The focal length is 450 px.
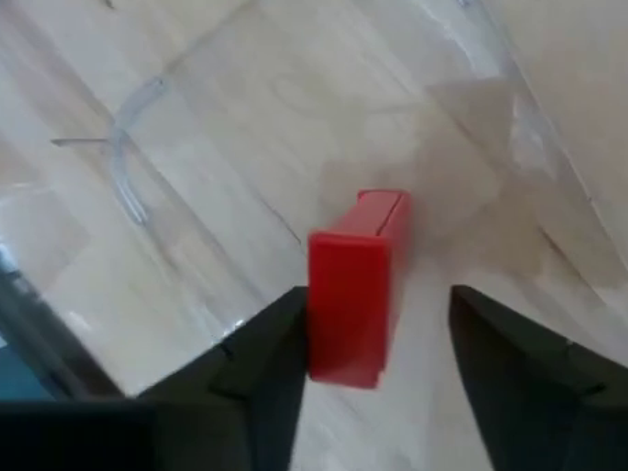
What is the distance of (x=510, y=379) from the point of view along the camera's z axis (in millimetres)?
74

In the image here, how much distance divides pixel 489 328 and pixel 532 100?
0.084 metres

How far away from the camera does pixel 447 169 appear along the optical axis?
0.470 ft

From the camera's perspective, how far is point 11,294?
0.217 meters

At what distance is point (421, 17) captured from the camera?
135 mm

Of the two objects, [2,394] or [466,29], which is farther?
[2,394]

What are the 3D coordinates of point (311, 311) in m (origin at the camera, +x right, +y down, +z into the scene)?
(0.000, 0.016, 0.095)

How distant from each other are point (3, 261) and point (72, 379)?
6.3cm

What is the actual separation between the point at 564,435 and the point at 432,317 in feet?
0.318

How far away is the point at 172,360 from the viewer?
0.198m

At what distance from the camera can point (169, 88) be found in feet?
0.552

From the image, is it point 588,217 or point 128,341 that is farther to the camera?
point 128,341

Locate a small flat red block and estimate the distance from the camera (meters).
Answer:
(355, 286), 0.092 meters

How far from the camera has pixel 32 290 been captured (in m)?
0.214

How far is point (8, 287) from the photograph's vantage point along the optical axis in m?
0.216

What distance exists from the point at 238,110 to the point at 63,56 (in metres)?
0.077

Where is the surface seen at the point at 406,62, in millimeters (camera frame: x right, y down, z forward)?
(29, -55, 140)

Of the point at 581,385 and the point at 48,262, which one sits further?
the point at 48,262
